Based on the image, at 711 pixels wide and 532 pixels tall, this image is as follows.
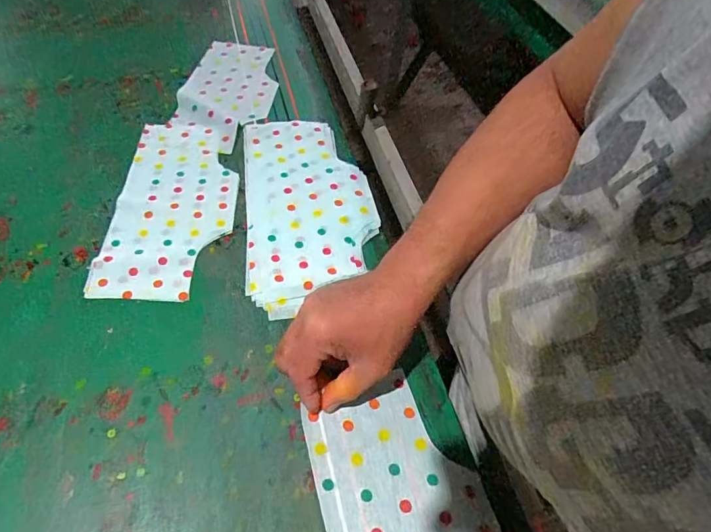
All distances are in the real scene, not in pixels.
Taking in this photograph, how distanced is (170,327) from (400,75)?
1.431ft

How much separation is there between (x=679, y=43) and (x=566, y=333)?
15.9 cm

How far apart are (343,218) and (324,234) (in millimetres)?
33

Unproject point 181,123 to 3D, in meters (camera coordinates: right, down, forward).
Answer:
(-0.248, -0.203, 0.632)

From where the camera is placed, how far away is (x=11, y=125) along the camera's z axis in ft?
2.010

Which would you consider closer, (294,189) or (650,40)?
(650,40)

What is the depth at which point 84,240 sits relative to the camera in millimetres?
496

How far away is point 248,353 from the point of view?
43.4cm

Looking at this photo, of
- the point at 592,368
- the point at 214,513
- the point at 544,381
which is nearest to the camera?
the point at 592,368

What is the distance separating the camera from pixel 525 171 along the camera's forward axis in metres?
0.402

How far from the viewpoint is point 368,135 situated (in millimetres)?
668

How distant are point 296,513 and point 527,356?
0.705ft

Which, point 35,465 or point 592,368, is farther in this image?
point 35,465

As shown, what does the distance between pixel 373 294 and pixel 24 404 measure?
0.325 meters

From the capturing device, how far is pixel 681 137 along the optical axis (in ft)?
0.752

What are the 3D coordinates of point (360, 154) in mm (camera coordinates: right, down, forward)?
(4, -144, 592)

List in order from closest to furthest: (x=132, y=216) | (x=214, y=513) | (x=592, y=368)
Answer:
1. (x=592, y=368)
2. (x=214, y=513)
3. (x=132, y=216)

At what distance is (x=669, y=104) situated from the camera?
0.237m

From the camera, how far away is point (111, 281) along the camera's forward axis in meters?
0.464

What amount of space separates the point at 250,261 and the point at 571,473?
34.7 cm

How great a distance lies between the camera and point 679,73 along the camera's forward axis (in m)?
0.235

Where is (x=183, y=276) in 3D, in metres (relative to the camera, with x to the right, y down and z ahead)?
(-0.185, 0.012, 0.477)

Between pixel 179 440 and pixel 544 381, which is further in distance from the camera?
pixel 179 440
